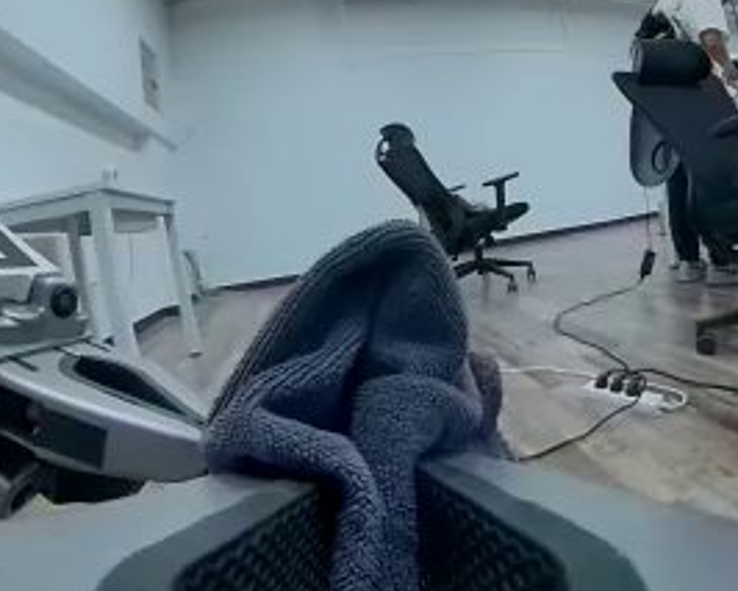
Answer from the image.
> Estimate the camera's range to the point at (167,170). Spell it out.
three hundred forty-five centimetres
> Estimate the camera's range to the point at (6,245). Spell it out.
twenty centimetres
> Estimate the camera's range to the point at (79,131). Spell it out.
two hundred four centimetres
> Estimate the camera's range to the point at (187,203). Spell it out.
three hundred fifty-six centimetres
